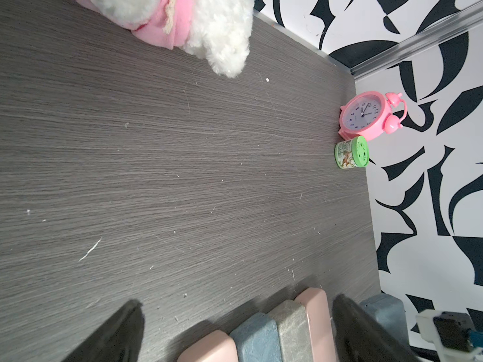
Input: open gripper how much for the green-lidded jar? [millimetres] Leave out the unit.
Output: 78
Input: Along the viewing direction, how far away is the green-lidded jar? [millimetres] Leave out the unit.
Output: 504
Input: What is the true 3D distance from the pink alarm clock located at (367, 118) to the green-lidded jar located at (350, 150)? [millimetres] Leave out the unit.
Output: 80
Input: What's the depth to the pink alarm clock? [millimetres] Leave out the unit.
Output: 507
